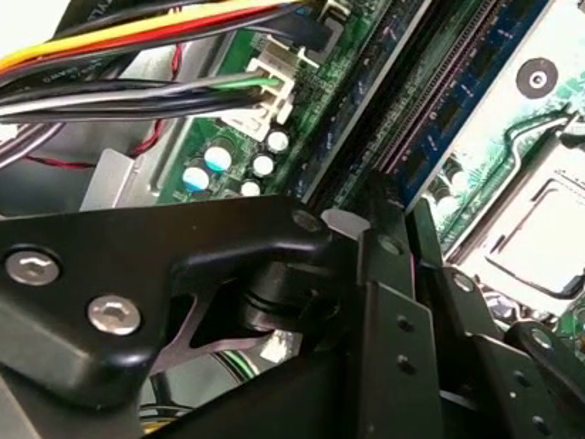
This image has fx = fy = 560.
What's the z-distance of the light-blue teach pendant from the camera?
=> This photo doesn't show any light-blue teach pendant.
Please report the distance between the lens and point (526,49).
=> 15.3 cm
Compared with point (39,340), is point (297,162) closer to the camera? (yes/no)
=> no
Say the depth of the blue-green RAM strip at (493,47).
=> 14.8 cm
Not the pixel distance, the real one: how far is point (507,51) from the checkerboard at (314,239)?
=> I'd need a view that shows the checkerboard, and this one doesn't.
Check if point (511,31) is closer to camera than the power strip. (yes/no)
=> I don't see the power strip anywhere in the frame.
